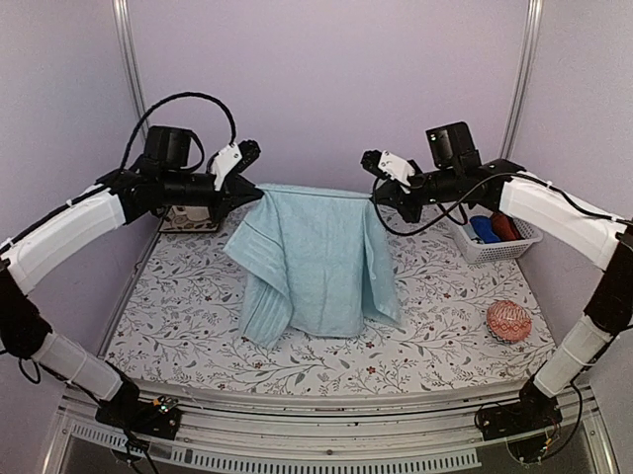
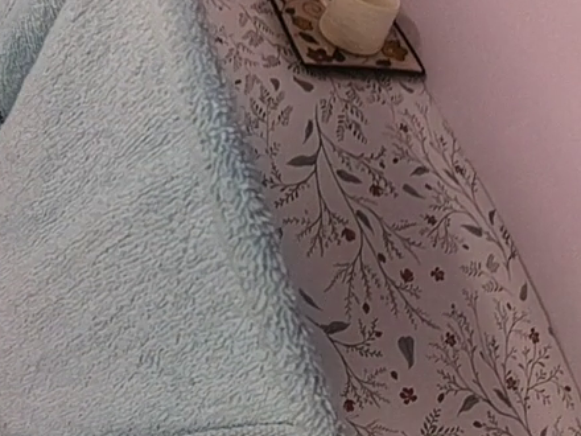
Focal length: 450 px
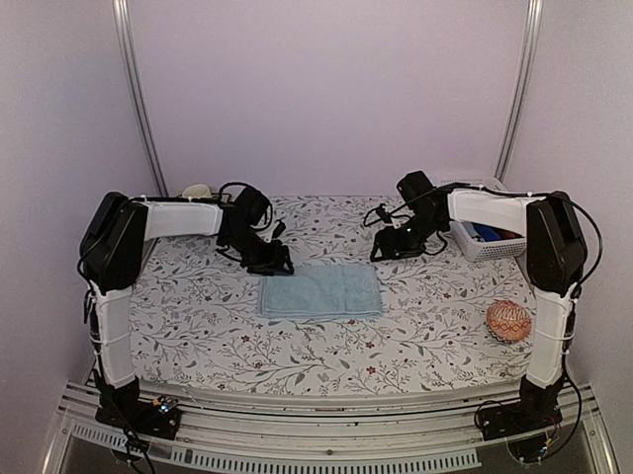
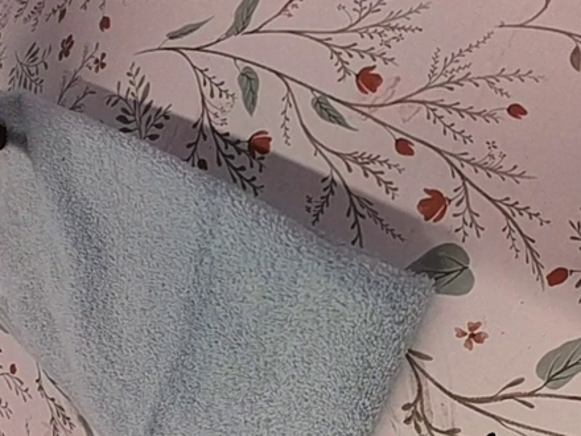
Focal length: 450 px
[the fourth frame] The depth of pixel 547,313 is 13.8 cm.
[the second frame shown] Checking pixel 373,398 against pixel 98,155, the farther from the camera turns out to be pixel 373,398.
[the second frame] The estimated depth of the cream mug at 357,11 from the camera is 56.1 cm.
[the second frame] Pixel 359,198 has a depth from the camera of 48.9 cm.
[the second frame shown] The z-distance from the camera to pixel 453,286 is 46.3 cm.
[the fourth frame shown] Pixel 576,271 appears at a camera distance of 13.4 cm.
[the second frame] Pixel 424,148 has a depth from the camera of 56.8 cm.
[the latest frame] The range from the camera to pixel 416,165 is 16.1 cm.
